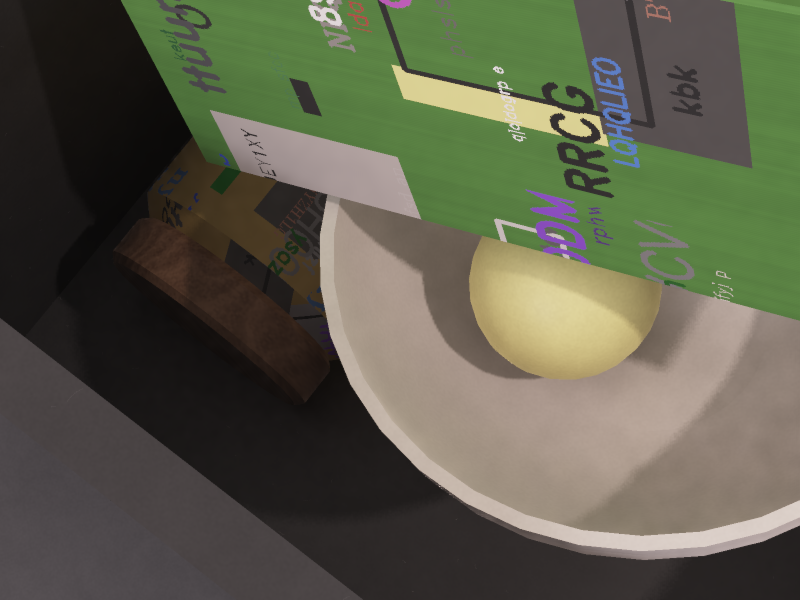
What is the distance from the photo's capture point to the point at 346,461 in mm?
479

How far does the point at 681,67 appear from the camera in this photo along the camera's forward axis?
271mm

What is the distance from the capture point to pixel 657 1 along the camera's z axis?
0.855ft

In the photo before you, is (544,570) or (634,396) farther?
(544,570)

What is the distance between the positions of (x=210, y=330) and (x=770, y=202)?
180 mm

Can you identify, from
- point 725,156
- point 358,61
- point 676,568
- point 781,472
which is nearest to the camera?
point 725,156

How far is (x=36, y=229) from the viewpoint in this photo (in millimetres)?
451

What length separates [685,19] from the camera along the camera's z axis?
0.261 metres

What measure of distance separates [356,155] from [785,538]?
194 millimetres

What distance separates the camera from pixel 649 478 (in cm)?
37.9

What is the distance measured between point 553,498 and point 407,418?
36 millimetres

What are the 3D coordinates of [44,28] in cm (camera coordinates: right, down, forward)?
(-8.0, -6.1, 38.5)

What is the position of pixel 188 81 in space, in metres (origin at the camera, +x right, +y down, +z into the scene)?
(-0.043, -0.045, 0.349)

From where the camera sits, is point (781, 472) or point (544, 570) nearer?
point (781, 472)

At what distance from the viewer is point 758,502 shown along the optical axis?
1.176 ft

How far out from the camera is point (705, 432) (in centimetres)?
38.4

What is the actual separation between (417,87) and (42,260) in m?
0.188
